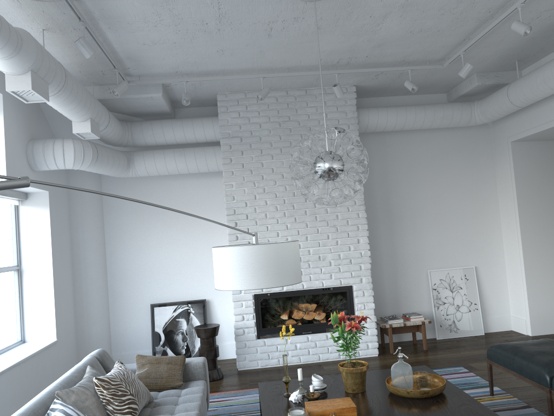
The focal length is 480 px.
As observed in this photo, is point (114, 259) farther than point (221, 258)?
Yes

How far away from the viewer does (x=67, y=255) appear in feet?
18.2

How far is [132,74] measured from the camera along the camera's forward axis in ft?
15.8

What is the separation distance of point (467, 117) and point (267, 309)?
11.2 ft

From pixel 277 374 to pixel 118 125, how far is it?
10.6 feet

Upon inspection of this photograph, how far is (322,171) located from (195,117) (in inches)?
138

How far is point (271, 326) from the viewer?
5536 millimetres

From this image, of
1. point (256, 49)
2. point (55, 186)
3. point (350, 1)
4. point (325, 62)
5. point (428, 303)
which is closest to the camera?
point (55, 186)

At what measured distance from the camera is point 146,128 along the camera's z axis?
18.6 ft

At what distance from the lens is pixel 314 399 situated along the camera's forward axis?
10.2 ft

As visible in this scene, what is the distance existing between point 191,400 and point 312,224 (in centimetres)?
275

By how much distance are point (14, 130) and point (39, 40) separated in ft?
3.19

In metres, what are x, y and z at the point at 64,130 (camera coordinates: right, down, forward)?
(-2.41, -0.87, 5.43)

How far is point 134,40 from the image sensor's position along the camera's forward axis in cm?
403

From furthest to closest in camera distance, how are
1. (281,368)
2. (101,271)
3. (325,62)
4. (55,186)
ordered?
(101,271)
(281,368)
(325,62)
(55,186)

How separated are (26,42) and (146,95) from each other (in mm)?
2066

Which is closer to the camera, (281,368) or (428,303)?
(281,368)

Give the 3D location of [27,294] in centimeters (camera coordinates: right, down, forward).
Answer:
(-263, 91, 505)

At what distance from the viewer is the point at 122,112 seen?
5.69 metres

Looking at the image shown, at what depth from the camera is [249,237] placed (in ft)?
18.2

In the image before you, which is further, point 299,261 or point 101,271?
point 101,271

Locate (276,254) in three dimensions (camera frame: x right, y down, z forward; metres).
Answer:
(0.00, 0.21, 2.19)

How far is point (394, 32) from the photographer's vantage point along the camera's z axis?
4.31 m
